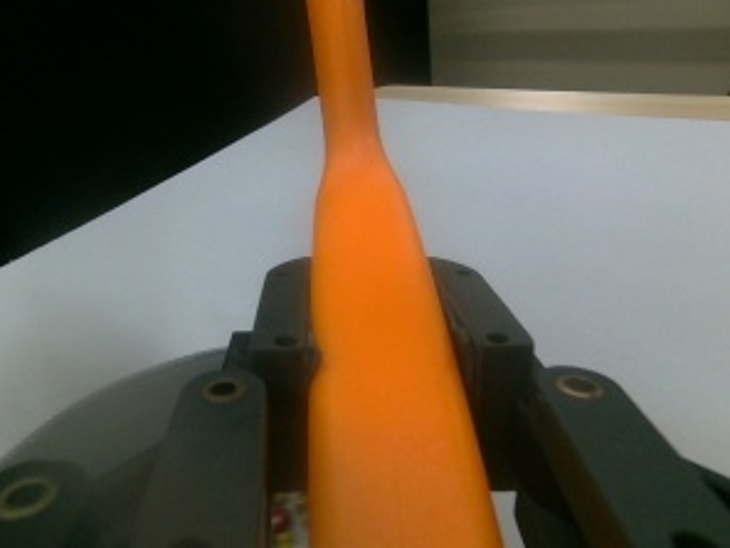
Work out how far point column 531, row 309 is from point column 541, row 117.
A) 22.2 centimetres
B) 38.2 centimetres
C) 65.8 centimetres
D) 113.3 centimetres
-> A)
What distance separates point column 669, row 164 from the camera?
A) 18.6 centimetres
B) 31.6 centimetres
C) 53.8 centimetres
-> B)
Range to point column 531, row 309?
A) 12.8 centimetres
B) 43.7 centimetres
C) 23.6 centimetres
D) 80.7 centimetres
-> C)
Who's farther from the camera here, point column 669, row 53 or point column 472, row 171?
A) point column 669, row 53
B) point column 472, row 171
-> A)
